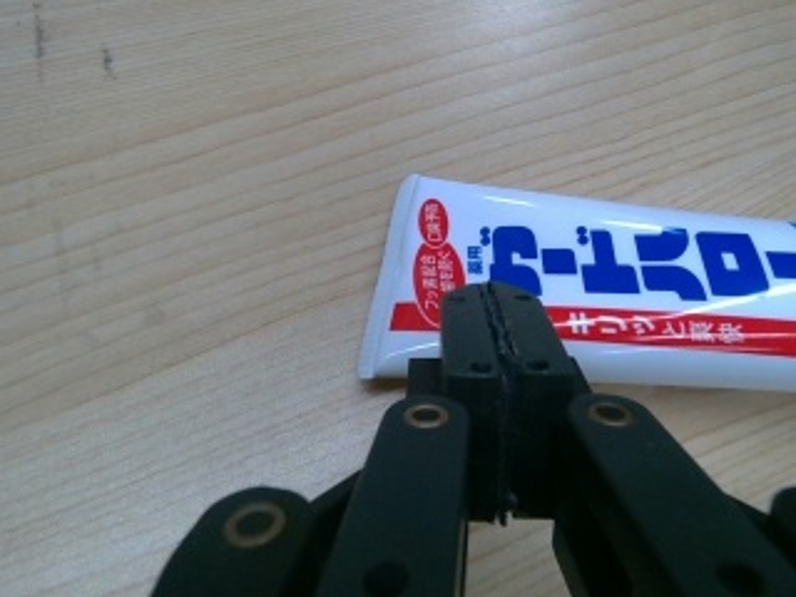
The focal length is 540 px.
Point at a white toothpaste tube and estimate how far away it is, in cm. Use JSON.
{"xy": [697, 299], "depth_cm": 11.8}
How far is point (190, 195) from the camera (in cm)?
15.8
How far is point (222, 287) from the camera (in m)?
0.14
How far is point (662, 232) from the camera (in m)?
0.13
